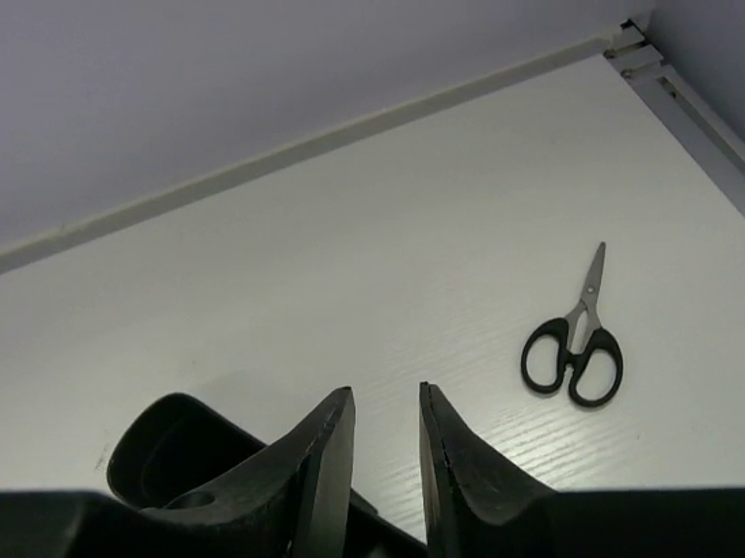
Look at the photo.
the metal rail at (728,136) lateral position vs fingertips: 10 in to the right
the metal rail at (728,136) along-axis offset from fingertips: 11 in
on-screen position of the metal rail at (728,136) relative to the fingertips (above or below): above
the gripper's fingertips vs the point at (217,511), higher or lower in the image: higher
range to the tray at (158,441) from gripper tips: 6 in
